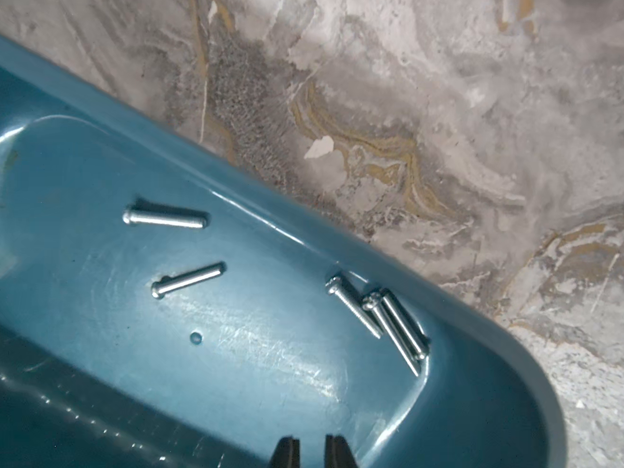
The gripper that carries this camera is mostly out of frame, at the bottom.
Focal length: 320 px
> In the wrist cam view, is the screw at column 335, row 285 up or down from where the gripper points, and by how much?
Up: 1.9 centimetres.
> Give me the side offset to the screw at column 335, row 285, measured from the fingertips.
Right: 0.7 centimetres.
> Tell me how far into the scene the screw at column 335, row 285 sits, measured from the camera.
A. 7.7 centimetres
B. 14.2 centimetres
B
